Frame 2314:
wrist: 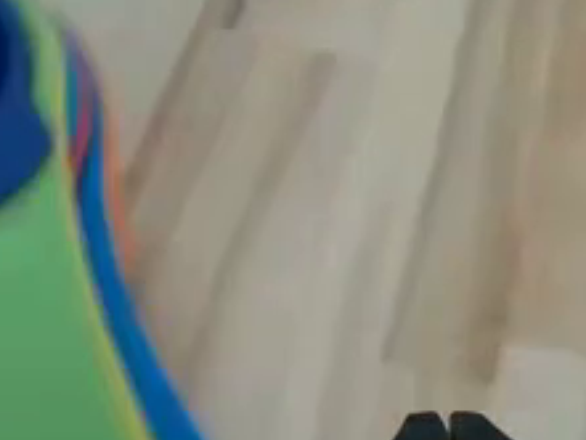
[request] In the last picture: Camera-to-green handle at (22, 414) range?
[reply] ~117 mm
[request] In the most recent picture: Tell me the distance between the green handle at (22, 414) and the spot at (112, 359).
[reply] ~14 mm
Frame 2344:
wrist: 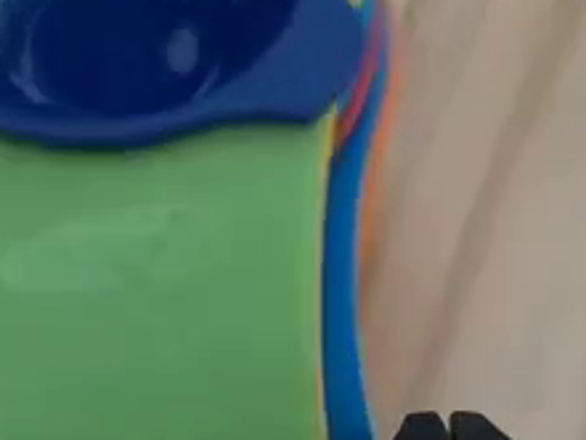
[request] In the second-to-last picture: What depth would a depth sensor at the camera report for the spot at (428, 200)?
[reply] ~213 mm
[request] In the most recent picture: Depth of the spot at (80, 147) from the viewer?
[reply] ~101 mm
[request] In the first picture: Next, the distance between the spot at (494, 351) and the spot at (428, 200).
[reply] ~42 mm
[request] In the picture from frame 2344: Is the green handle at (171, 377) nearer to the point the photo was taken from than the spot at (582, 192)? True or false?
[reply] True
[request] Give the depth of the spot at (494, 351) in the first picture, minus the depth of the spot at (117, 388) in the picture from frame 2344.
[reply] 100 mm
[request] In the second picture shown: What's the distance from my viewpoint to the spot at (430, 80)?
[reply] ~189 mm
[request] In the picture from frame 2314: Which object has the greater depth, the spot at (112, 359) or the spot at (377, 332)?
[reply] The spot at (377, 332)
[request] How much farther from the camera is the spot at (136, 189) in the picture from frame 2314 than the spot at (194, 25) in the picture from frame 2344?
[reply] 94 mm
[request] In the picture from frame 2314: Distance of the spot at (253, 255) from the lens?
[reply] ~205 mm
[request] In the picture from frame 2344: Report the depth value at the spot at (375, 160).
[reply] ~179 mm
